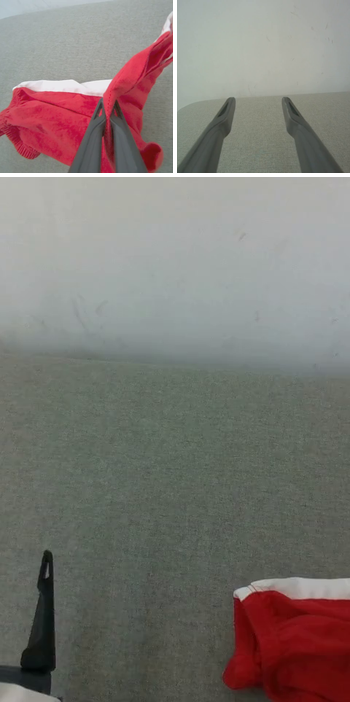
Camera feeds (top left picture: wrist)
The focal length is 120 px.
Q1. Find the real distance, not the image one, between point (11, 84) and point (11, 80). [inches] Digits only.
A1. 0.6

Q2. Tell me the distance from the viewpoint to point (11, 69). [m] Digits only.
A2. 0.338

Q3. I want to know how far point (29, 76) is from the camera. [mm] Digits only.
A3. 288

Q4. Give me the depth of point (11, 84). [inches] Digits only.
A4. 11.9

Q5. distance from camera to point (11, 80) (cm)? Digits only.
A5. 31.3

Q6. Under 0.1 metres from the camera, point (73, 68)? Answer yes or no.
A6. no

